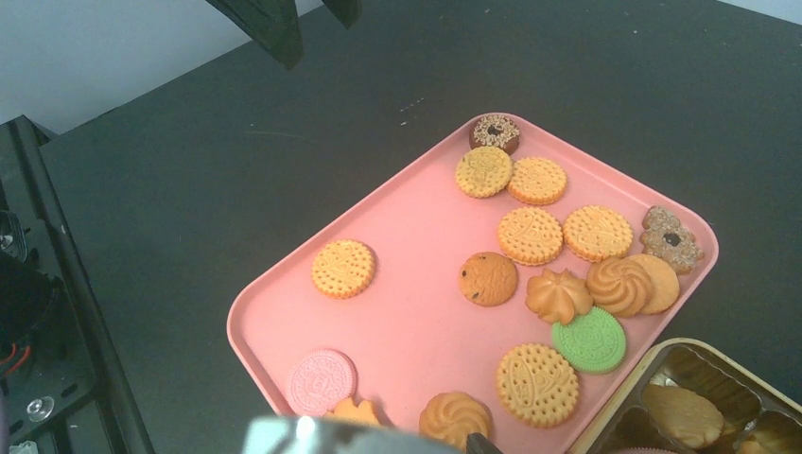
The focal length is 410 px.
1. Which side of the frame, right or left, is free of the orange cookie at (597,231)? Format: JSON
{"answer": "left"}
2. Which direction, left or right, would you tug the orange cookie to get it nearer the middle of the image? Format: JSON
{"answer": "left"}
